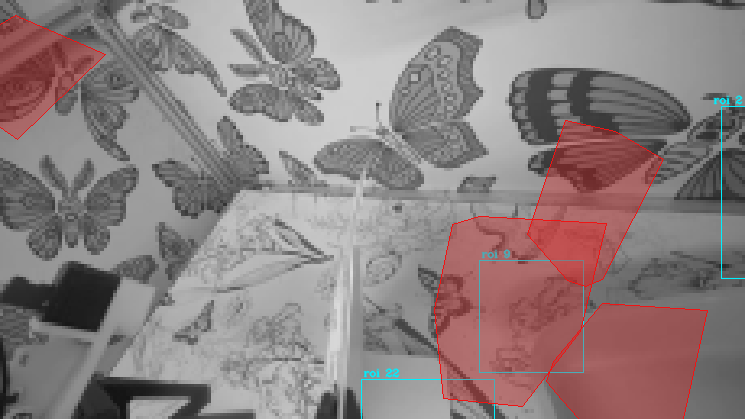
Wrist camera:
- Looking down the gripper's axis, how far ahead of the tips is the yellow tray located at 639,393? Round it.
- That'd be 11 centimeters.
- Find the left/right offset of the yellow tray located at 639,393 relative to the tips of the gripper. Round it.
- 26 centimeters to the right or so.
